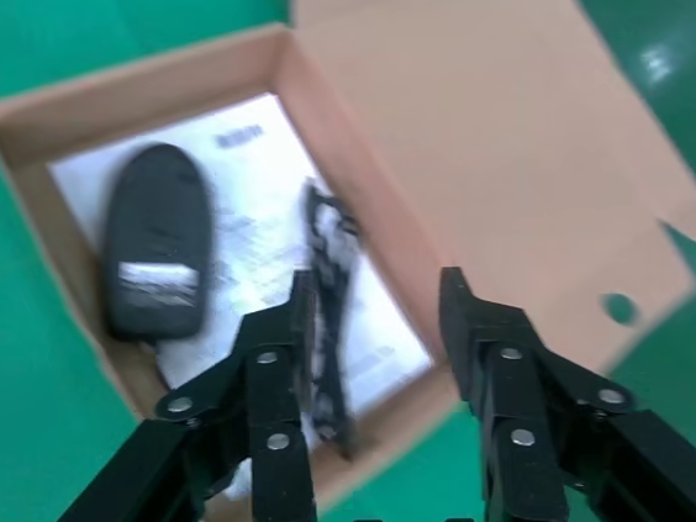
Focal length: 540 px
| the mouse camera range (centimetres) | 28 |
